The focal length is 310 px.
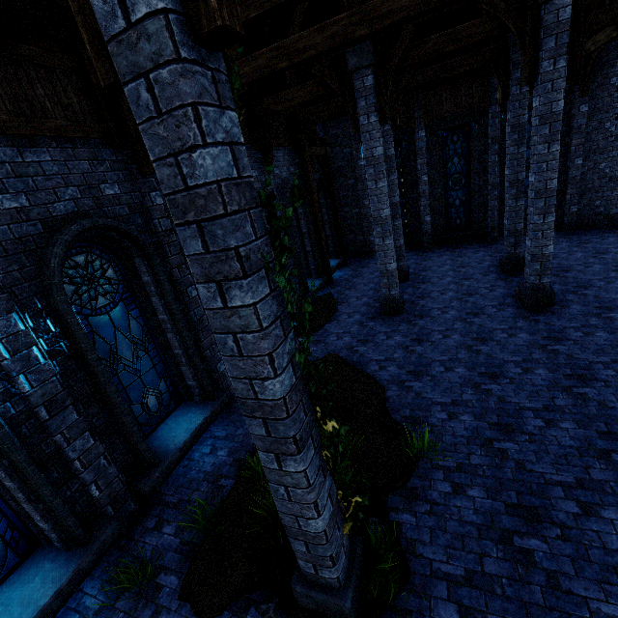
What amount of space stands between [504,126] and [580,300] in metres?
9.26

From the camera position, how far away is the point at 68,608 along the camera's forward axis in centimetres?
420

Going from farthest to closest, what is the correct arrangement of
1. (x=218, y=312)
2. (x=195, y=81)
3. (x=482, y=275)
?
(x=482, y=275), (x=218, y=312), (x=195, y=81)

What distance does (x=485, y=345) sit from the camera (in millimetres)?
7598

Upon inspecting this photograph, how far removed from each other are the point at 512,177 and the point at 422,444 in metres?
9.42

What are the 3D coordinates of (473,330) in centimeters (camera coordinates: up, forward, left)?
(-58, 830, -442)

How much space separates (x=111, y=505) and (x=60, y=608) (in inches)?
47.9

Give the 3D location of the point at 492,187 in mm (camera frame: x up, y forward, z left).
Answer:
(5619, 14328, -8530)

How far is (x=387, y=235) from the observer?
9.20 metres

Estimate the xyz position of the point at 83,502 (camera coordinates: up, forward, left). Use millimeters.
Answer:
(-2839, 4531, 3306)

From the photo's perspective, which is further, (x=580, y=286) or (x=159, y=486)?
(x=580, y=286)

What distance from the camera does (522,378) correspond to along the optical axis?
6.31 metres

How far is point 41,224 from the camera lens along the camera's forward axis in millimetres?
4234

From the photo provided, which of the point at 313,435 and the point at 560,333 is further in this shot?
the point at 560,333

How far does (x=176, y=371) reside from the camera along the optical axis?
659 cm

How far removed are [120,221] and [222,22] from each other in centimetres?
467

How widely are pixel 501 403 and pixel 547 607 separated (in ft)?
10.3

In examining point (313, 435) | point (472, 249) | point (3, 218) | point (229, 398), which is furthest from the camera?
point (472, 249)

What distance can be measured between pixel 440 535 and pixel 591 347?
18.3 feet

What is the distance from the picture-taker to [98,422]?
189 inches

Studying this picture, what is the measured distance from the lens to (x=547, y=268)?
27.0ft

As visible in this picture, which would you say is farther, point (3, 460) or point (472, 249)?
point (472, 249)

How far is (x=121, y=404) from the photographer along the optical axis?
4.85 metres
